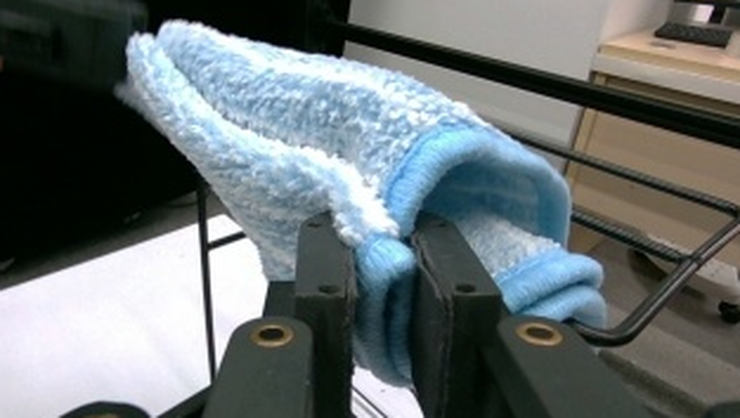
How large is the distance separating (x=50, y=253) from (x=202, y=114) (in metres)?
1.680

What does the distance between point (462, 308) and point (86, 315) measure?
1.662 feet

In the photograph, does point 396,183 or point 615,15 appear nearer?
point 396,183

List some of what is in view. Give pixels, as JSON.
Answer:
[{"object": "rack", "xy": [653, 279]}]

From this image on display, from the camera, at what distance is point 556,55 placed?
1.302m

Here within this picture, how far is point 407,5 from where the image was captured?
1540 millimetres

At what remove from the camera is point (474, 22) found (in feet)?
4.650

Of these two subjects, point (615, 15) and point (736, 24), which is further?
point (736, 24)

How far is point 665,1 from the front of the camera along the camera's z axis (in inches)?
57.21

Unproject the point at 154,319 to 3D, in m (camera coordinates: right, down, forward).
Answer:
(-0.208, 0.108, 0.479)

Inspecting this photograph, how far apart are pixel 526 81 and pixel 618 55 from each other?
0.967ft

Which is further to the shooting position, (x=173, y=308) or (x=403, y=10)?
(x=403, y=10)

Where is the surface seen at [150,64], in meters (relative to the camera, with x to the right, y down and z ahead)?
(-0.066, -0.043, 0.150)

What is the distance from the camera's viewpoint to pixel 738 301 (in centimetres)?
153.3

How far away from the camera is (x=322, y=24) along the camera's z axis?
143.8cm

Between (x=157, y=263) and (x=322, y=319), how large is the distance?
1.796 ft

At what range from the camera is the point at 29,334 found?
444 millimetres

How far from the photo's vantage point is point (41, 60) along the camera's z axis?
15.2 cm
